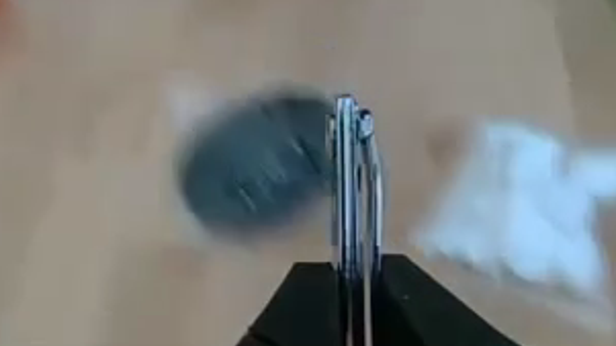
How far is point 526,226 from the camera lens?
31.3 centimetres

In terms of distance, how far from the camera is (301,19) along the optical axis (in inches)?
15.79

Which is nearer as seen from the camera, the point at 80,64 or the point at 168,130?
the point at 168,130

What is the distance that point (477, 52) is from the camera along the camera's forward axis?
374 mm

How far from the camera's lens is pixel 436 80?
14.41 inches

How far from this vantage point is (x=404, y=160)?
1.113 feet

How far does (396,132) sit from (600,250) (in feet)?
0.373

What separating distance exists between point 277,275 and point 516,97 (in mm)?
160

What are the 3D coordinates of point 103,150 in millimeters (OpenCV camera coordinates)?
(-112, -12, 361)

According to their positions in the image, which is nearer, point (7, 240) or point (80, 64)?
point (7, 240)

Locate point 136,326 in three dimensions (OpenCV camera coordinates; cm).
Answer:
(-7.9, 7.0, 30.4)

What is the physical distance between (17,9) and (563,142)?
13.72 inches

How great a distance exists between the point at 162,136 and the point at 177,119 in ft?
0.042

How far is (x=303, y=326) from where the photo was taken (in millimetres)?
78

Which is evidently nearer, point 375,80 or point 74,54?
point 375,80

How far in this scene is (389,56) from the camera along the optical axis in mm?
379

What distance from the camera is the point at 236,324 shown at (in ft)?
0.984

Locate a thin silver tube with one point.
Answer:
(350, 187)
